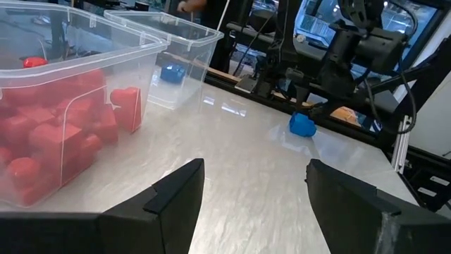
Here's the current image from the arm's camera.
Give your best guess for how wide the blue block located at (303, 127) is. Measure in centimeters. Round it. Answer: 7 cm
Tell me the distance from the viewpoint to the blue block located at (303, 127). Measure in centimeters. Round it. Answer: 54 cm
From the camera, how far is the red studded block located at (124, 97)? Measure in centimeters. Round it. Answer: 31 cm
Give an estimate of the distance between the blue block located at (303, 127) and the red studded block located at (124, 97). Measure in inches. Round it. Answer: 15 in
